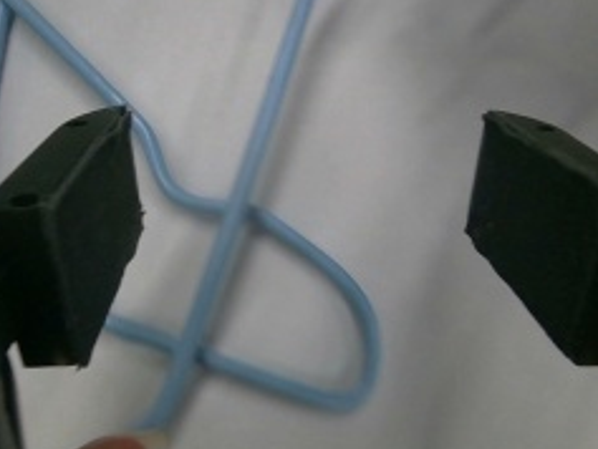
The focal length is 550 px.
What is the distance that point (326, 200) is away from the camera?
0.155 meters

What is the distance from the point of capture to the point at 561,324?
8.9cm

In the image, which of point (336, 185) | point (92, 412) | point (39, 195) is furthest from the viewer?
point (336, 185)

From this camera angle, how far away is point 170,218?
0.482 feet

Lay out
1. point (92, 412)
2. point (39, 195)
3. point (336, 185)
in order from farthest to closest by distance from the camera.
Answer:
point (336, 185) > point (92, 412) > point (39, 195)

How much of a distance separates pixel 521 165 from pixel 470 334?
7.0cm

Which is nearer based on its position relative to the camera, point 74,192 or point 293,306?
point 74,192

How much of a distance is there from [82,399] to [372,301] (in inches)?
3.09

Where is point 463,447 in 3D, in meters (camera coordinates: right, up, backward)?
(0.043, -0.058, -0.148)

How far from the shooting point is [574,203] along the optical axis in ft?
0.278

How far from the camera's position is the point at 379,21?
0.557 feet

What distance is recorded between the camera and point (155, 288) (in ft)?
0.467

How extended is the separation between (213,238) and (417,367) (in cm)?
6.5

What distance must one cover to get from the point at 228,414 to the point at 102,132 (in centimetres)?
8.1

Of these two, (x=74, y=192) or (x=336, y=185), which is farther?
(x=336, y=185)

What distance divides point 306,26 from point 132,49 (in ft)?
0.173

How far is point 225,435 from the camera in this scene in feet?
0.454

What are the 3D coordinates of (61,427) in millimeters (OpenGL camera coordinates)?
(-58, -49, -132)

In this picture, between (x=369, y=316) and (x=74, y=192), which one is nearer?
(x=74, y=192)

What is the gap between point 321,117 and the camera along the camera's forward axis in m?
0.160

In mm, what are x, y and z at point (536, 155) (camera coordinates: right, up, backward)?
(40, 12, -93)

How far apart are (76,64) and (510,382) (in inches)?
5.87

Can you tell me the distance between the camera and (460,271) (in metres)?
0.157
